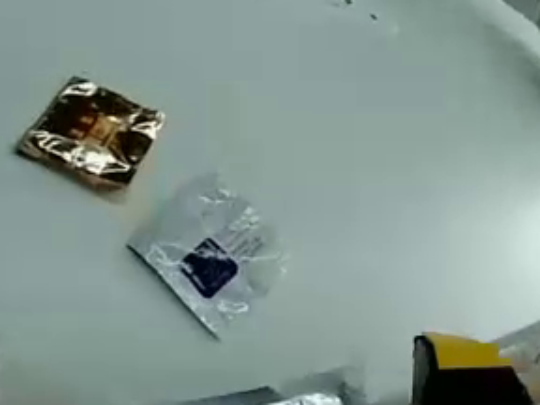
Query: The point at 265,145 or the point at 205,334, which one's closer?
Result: The point at 205,334.
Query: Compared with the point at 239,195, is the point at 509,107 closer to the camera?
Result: No.
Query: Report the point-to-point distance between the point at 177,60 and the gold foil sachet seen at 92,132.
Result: 8.7 cm.
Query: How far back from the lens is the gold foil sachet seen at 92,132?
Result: 19.2 cm.
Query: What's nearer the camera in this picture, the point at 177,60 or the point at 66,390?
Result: The point at 66,390.
